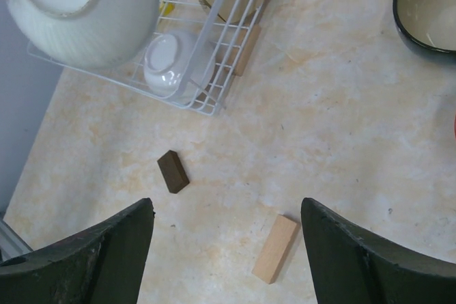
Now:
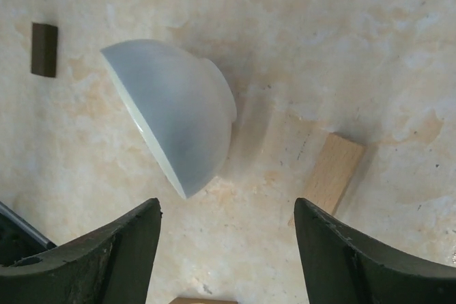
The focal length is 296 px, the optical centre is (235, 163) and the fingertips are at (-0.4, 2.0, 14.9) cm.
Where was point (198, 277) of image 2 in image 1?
out of view
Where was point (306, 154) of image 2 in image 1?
[266, 226]
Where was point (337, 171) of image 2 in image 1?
[281, 238]
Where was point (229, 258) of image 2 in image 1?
[210, 300]
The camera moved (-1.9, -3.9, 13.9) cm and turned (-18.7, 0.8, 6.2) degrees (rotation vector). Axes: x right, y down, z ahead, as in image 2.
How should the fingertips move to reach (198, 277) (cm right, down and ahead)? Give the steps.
Same point in image 1: out of view, so can't triangulate
Depth: about 28.9 cm
Right of the camera = (x - centre x) * depth / focal length = (198 - 235) * 28.9 / 296 = -3.6 cm
Down from the camera = (y - centre y) * depth / focal length = (277 - 163) * 28.9 / 296 = 11.1 cm
Offset = (right, down, depth) - fingertips = (-3.6, 11.1, 28.9) - (-0.4, 2.0, 14.9) = (-3.2, 9.1, 14.0) cm
Between the fingers? no
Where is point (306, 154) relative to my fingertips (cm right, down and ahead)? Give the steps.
Same point in image 1: (266, 226)
Lens distortion: small
With the camera's turn undone = (266, 226) rotated by (18.7, -0.8, -6.2) degrees = (263, 125)
Shift in x = 263 - 306 = -43 px
Pixels from centre = 263 - 235 = 28 px
Depth = (focal length * move right - pixels from centre * move ahead) / shift = (296 * (-1.9) - 28 * 13.9) / (-43) = (-562.4 - 389.2) / (-43) = -951.6 / (-43) = 22.1 cm
Right of the camera = (x - centre x) * depth / focal length = (306 - 235) * 22.1 / 296 = 5.3 cm
Down from the camera = (y - centre y) * depth / focal length = (154 - 163) * 22.1 / 296 = -0.7 cm
Offset = (right, down, depth) - fingertips = (5.3, -0.7, 22.1) - (-0.4, 2.0, 14.9) = (5.7, -2.7, 7.2) cm
Between the fingers? no
